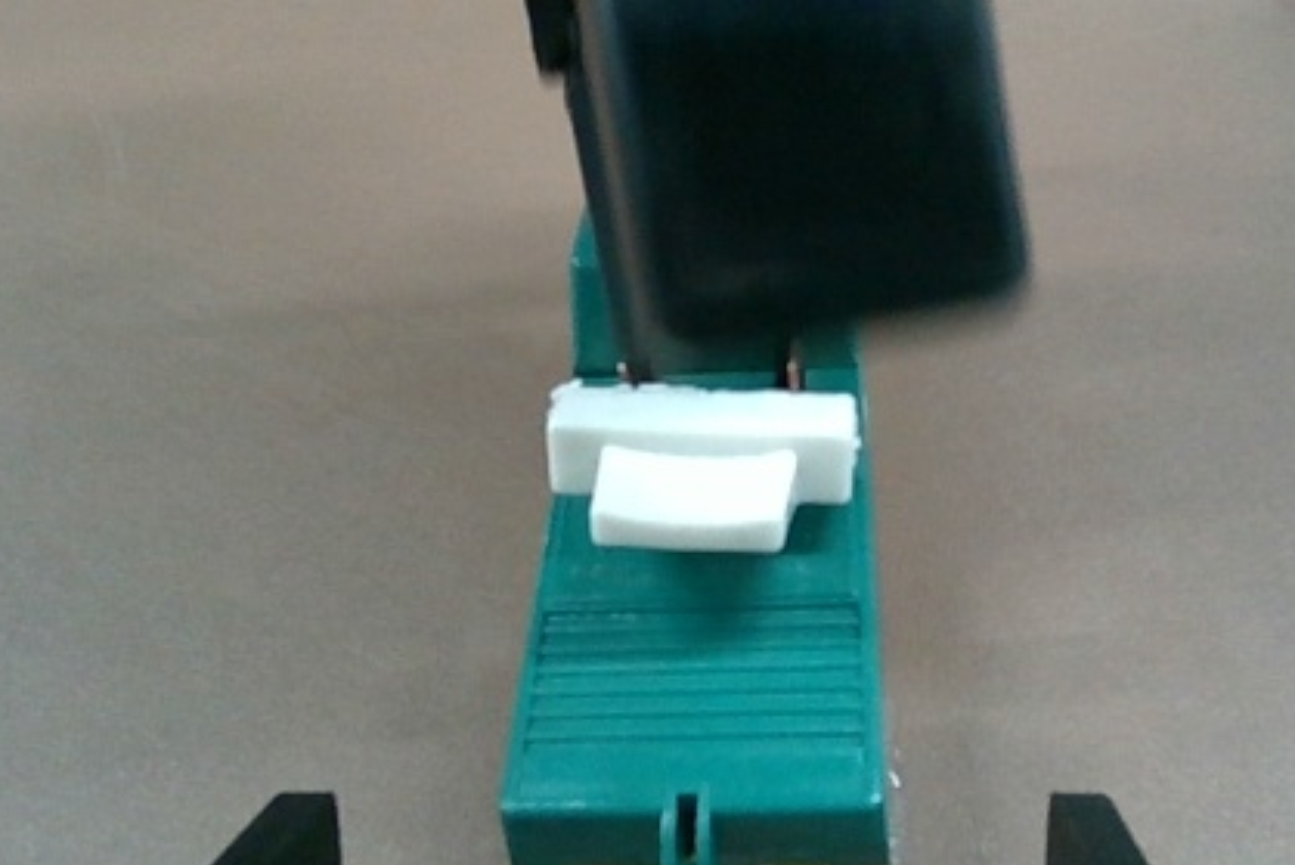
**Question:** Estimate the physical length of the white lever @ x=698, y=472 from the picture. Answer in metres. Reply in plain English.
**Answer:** Along its longest axis, the white lever @ x=698, y=472 measures 0.037 m.

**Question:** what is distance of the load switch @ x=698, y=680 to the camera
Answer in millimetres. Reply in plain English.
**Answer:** The load switch @ x=698, y=680 sits 139 mm from the camera.

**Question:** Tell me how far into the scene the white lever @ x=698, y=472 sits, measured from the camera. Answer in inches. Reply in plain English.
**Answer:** From the lens, the white lever @ x=698, y=472 is about 5.7 in away.

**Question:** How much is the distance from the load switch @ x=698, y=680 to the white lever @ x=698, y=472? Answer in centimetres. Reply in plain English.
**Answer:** The distance from the load switch @ x=698, y=680 to the white lever @ x=698, y=472 is 2.4 cm.

